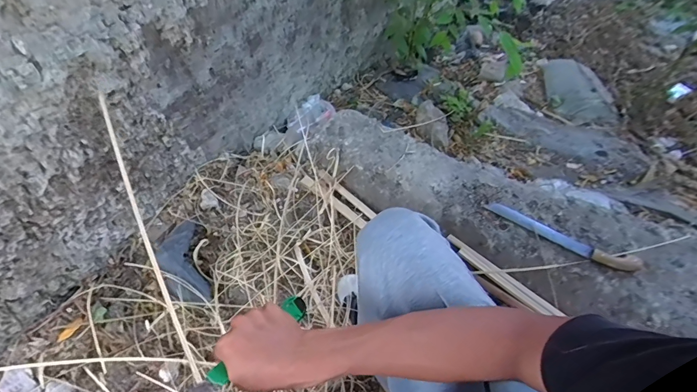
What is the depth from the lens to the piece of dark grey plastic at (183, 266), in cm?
83.2
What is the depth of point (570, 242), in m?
0.824
